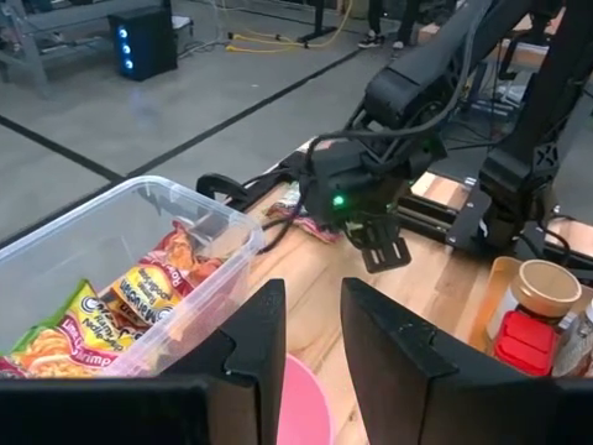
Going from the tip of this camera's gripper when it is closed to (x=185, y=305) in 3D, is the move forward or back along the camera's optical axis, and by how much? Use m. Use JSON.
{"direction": "forward", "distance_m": 0.210}

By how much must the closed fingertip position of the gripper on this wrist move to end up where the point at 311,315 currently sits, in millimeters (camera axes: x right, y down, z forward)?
(13, 98, 398)

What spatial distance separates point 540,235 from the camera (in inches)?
23.47

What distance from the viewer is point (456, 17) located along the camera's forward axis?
0.37 metres

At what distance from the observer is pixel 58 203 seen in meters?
2.10

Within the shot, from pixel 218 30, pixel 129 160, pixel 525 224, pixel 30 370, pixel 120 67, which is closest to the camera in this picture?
pixel 30 370

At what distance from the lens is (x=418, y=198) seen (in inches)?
27.64

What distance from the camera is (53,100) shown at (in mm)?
3125

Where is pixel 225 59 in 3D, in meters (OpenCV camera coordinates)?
(-0.732, -1.666, 4.087)

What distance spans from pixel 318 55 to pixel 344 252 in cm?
416.4

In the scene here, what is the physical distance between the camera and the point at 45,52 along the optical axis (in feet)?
10.99

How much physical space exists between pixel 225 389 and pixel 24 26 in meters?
3.68

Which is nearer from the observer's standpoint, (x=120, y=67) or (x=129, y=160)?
(x=129, y=160)

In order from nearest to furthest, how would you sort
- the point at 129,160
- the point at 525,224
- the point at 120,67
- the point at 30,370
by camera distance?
the point at 30,370, the point at 525,224, the point at 129,160, the point at 120,67

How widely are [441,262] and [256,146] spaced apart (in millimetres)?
2169

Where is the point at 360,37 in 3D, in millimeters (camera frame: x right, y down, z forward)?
(775, -2263, 4940)

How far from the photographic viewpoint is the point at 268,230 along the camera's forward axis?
63.9cm

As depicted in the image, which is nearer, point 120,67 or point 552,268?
point 552,268

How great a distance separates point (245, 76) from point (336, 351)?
3.61 meters

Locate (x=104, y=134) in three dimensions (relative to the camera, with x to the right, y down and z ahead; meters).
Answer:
(-1.327, -0.609, 2.708)

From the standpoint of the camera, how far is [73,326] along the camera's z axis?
38.0cm

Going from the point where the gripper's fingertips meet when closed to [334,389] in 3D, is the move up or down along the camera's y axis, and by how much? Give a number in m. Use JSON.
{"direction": "down", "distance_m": 0.160}

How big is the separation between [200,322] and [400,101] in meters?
0.28

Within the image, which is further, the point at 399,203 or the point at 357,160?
the point at 399,203

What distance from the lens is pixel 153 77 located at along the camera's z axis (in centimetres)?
362.7

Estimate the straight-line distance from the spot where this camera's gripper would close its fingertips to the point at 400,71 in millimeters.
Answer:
326

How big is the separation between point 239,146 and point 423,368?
2650mm
